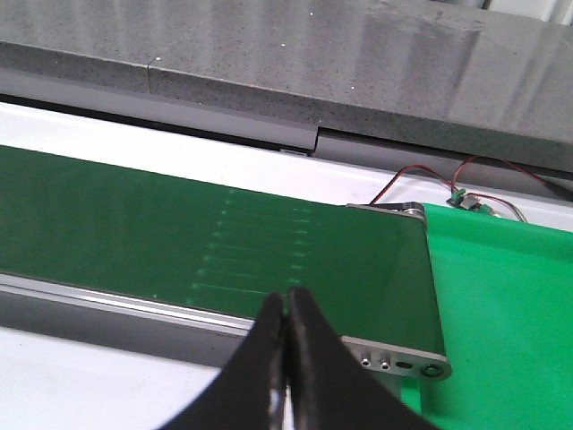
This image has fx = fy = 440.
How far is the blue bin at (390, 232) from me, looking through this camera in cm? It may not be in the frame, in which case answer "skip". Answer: skip
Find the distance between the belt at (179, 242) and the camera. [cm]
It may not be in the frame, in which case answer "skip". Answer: I'd estimate 36.4 centimetres.
